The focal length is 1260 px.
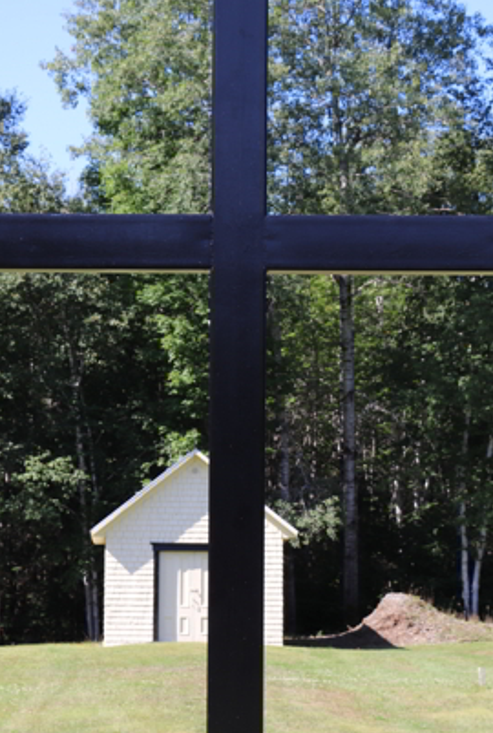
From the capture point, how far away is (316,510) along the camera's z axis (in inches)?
1286

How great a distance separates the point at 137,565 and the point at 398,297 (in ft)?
56.3

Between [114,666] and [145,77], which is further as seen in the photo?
[145,77]

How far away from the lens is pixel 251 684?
554 centimetres

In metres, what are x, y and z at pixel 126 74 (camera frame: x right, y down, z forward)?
(-3.33, -8.13, 35.55)

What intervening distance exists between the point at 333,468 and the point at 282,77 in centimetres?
1394

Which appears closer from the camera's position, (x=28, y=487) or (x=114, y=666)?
(x=114, y=666)

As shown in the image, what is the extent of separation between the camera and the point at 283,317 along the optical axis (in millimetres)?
35029

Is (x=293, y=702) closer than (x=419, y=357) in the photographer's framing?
Yes

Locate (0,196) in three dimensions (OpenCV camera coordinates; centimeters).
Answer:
(-647, -446, 3339)

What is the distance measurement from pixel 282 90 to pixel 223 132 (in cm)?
2762

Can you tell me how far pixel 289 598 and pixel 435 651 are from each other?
933 cm

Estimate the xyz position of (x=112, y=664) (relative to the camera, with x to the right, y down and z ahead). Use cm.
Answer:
(-232, 513, 2152)

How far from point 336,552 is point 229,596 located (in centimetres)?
3197

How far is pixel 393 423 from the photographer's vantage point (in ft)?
129

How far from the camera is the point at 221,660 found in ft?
18.2

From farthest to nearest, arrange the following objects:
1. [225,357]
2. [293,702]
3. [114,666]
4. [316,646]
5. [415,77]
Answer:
1. [415,77]
2. [316,646]
3. [114,666]
4. [293,702]
5. [225,357]

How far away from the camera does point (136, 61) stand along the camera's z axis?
34.4m

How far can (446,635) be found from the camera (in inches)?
1143

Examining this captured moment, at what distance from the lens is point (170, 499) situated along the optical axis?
88.4 feet

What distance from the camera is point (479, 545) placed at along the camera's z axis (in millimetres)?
34329

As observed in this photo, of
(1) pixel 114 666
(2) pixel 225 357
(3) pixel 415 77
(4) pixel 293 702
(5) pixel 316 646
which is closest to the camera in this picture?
(2) pixel 225 357

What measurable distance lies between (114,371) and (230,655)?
31164 mm
